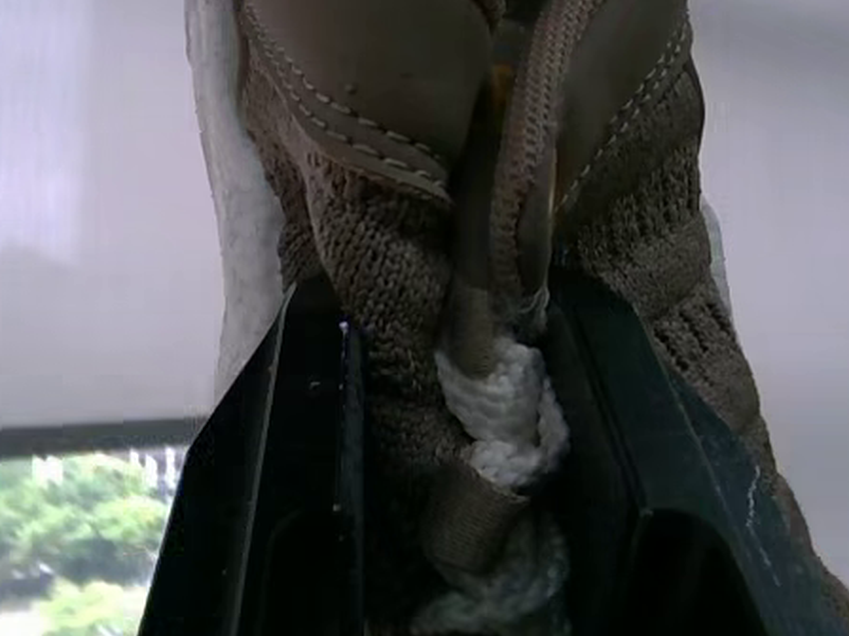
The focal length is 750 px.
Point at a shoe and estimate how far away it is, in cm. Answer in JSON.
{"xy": [461, 101], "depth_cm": 7.0}
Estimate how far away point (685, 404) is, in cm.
6.8
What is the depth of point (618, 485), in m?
0.062
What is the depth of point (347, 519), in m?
0.061
